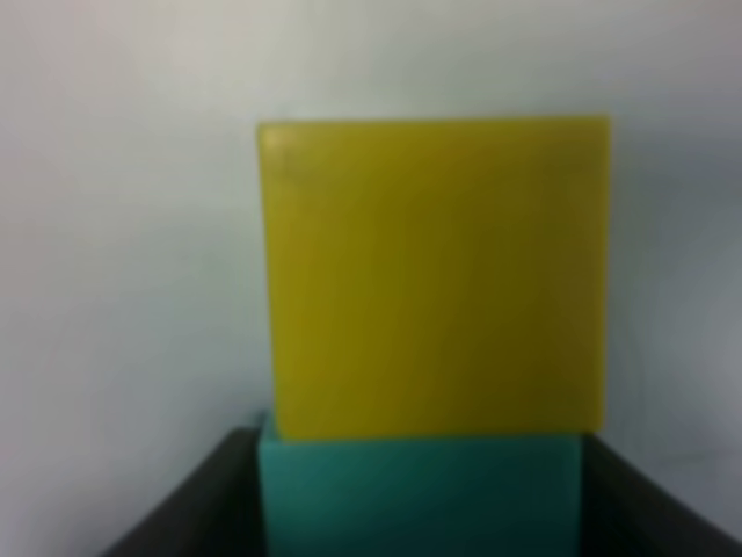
<question>What's the planar correction from the current tool axis to the loose yellow cube seen at (x=435, y=273) (inches)?</question>
<answer>right: 0.2, up: 1.6</answer>
<question>my fingertips and the teal-green cube seen at (x=417, y=493): how far apart (inches)? Number only.</question>
<answer>1.0</answer>
<question>how far away is the loose yellow cube seen at (x=435, y=273) from the camera in this shot
Answer in inches. Number only.</question>
<answer>3.6</answer>
